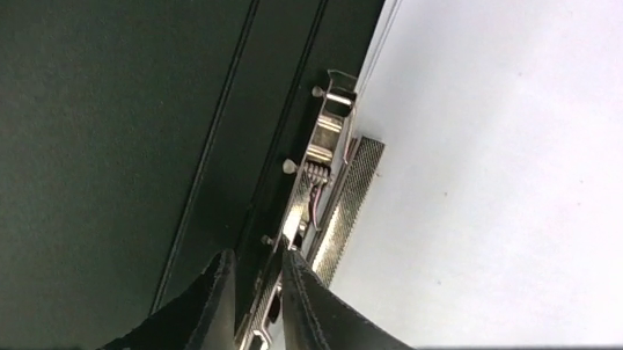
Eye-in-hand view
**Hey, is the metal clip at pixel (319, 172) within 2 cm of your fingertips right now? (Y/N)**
N

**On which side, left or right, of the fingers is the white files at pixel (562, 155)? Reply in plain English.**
Horizontally, the white files at pixel (562, 155) is offset from the gripper to the right.

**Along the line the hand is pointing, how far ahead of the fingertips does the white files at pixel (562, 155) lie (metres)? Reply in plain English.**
The fingertips would draw level with the white files at pixel (562, 155) after a forward move of 0.04 m.

